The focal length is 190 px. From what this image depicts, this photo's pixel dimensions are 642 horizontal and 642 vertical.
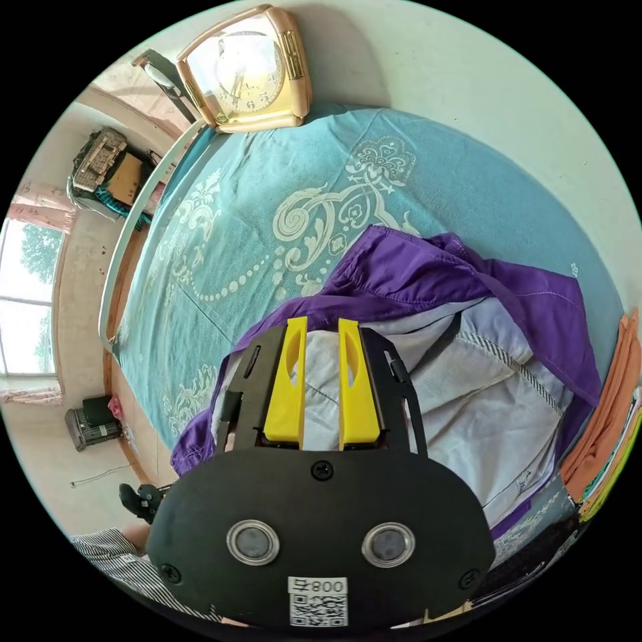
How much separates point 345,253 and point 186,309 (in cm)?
36.3

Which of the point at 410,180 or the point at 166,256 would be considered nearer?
the point at 410,180

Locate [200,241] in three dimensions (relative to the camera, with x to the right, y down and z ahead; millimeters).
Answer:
(-288, -201, 358)

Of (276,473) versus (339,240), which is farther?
(339,240)

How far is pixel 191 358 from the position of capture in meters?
0.350

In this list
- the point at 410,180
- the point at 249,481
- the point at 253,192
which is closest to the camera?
the point at 249,481

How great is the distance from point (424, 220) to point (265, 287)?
0.908 feet

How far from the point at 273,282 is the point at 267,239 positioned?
8.5 centimetres

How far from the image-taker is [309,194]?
28.5cm

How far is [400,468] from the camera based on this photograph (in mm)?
44

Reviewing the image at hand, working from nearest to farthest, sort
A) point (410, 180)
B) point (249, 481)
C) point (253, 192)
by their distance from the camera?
point (249, 481) < point (410, 180) < point (253, 192)

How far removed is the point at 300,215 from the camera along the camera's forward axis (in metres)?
0.289

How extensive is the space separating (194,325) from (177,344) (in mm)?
84

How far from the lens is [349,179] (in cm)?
26.6

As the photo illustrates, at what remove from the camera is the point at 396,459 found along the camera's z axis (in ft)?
0.153

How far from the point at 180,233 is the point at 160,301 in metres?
0.196

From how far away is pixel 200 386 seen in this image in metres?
0.340

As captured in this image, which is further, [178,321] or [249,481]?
[178,321]

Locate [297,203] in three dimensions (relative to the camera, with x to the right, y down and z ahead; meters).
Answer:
(-0.047, -0.221, 0.291)

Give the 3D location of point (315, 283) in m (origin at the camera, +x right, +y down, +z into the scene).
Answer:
(-0.013, -0.067, 0.279)

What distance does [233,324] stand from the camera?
0.319 m

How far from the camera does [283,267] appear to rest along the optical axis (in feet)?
0.967

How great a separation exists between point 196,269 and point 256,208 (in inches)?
7.45
